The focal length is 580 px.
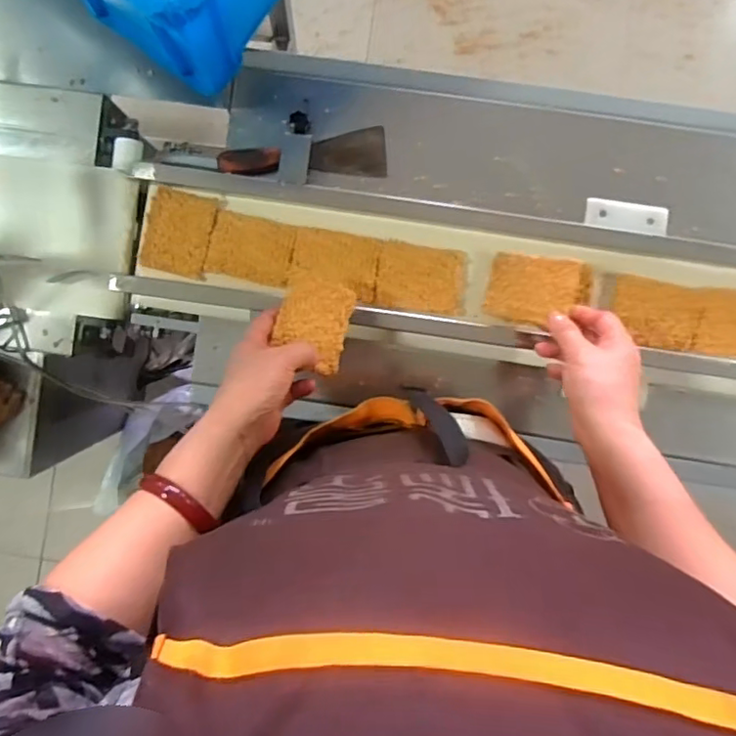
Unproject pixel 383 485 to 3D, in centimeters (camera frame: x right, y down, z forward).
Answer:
(0.6, 6.4, 33.5)

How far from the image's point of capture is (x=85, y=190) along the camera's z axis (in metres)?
0.584

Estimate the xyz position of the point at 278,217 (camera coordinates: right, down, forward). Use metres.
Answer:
(-0.098, -0.163, 0.593)

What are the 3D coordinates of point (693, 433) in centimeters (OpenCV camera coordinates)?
(36.3, 6.8, 70.0)

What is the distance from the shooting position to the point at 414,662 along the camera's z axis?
19.8 cm

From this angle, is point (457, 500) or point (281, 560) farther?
point (457, 500)

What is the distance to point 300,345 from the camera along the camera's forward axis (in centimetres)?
50.2

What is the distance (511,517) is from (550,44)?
51.82 inches

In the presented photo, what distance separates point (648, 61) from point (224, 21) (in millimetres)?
1220

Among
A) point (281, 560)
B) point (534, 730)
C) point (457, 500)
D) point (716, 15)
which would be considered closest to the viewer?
point (534, 730)

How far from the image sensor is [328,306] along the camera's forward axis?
0.551m

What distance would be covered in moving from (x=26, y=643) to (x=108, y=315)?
1.220 feet

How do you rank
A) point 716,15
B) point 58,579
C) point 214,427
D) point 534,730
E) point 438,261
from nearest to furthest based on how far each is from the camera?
point 534,730 → point 58,579 → point 214,427 → point 438,261 → point 716,15

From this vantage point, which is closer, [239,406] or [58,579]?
[58,579]

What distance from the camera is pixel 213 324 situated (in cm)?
60.7

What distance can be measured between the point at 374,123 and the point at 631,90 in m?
0.995

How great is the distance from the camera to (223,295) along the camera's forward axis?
0.602m

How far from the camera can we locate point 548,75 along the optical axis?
4.266 feet

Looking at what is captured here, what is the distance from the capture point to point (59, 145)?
1.933ft

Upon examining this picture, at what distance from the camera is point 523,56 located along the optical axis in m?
1.301

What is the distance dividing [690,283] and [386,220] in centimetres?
31.6

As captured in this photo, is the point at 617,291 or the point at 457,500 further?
the point at 617,291

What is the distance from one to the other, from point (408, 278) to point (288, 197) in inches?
5.94
